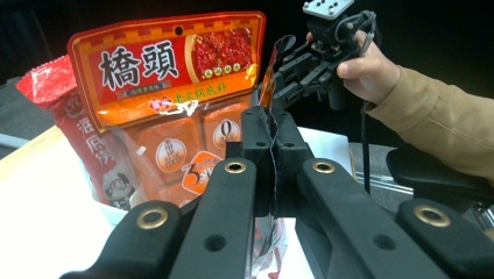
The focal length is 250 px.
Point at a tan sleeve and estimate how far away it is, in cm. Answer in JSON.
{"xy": [439, 117], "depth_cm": 35.8}
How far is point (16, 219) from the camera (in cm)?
31.9
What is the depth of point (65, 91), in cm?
20.8
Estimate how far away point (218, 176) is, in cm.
7.4
